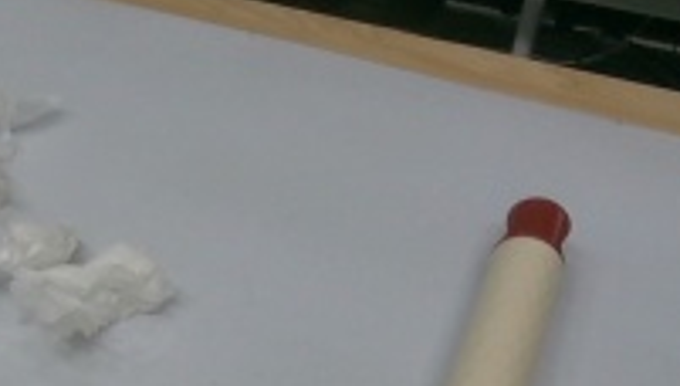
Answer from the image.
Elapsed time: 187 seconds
> Tell me how far it is between pixel (407, 167) and the red cap located at (539, 221). (in centimetres) Format: JSON
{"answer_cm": 7.7}
> Which is nearest the camera out of the red cap located at (539, 221) and pixel (407, 167)? Format: JSON
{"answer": "red cap located at (539, 221)"}
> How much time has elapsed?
The elapsed time is 187 seconds.
> Say whether pixel (509, 187) is located less than 18cm from the camera that shot this. Format: JSON
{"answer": false}
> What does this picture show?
It shows a pale cylindrical object with a red end and some crumpled white material on a light grey surface with a wooden edge.
> Quick one: depth of pixel (65, 170)? (in centimetres) Format: JSON
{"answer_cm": 29.6}
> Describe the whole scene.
A light grey surface fills most of the view, with a strip of light wood along its far edge and a dark area beyond it. Crumpled white material that looks like tissue or thin plastic lies on the left. On the right is a pale, rounded rod with a red end, partly cut off by the bottom of the photo.
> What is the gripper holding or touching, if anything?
Nothing that can be seen.
